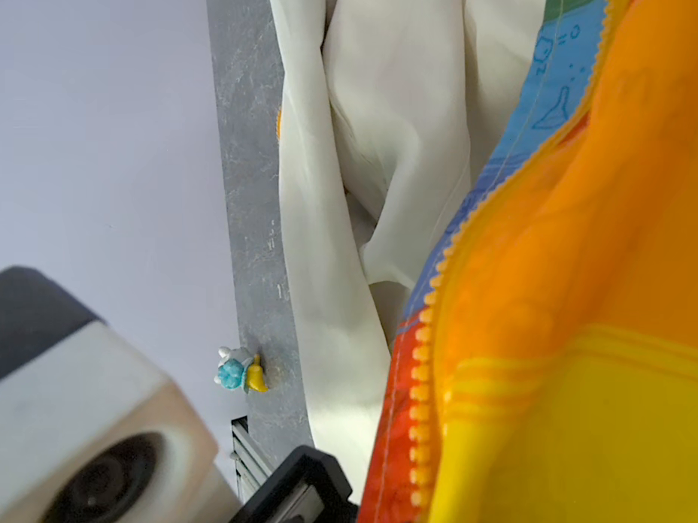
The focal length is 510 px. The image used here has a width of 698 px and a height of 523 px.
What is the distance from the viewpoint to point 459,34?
218mm

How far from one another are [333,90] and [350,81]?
0.038 ft

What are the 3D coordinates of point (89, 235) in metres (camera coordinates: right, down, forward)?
(-0.305, -0.029, 0.671)

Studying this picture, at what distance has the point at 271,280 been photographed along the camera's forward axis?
575 mm

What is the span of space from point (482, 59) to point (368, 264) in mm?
109

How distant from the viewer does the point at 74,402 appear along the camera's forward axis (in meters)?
0.083

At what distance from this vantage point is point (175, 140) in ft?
2.262

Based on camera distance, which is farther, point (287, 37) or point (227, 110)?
point (227, 110)

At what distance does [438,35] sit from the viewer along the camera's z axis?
0.220 m

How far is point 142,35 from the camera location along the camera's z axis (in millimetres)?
654

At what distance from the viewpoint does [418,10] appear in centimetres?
22.4

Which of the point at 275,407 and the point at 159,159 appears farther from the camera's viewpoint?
the point at 159,159

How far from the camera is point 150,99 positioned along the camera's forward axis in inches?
26.37

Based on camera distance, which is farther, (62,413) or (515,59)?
(515,59)

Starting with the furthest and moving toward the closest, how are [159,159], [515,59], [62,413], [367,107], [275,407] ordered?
[159,159] → [275,407] → [367,107] → [515,59] → [62,413]

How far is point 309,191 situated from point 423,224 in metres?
0.070

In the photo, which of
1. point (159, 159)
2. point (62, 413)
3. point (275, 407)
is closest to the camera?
point (62, 413)

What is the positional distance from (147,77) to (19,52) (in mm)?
121

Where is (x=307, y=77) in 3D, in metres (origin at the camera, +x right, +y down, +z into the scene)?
(-0.018, -0.084, 0.255)

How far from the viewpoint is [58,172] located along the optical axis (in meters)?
0.648

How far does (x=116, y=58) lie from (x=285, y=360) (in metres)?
0.391

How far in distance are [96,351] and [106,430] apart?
0.044ft

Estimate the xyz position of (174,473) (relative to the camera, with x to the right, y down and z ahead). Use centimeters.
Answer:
(-3.0, 3.5, 9.6)
